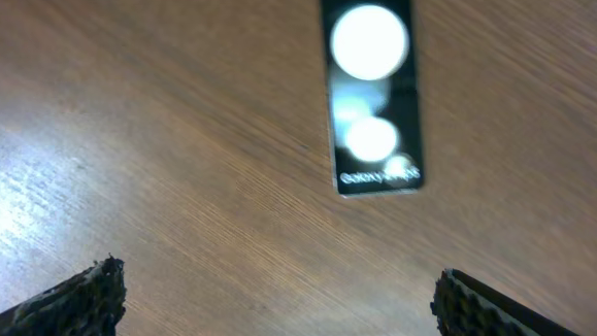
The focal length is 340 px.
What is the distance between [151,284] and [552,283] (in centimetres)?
33.7

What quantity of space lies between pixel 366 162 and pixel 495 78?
122 millimetres

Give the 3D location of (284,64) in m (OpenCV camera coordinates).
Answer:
(-0.012, -0.084, 0.272)

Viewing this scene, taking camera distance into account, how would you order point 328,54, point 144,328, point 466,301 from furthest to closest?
point 144,328
point 328,54
point 466,301

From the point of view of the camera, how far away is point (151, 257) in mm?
285

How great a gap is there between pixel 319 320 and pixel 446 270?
114mm

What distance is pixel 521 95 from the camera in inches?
10.61

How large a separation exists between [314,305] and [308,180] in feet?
0.351

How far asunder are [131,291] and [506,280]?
31.9 centimetres

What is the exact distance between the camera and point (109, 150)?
0.917ft

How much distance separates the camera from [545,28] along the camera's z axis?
0.265 metres

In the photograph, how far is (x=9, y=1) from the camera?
0.272m

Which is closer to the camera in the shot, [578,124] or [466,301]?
[466,301]

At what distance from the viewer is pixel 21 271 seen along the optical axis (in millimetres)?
289

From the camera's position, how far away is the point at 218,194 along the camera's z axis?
28.0cm

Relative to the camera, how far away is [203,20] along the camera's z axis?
270mm

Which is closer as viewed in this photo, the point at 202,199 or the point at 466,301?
the point at 466,301

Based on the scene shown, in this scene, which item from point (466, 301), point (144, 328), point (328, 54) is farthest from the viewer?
point (144, 328)

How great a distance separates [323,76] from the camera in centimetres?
27.2

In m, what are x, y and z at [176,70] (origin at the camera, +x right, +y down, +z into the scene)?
(-0.101, -0.081, 0.274)

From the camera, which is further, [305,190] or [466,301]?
[305,190]

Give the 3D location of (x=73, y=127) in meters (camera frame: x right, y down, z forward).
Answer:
(-0.193, -0.035, 0.279)

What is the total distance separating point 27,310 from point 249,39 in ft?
0.808
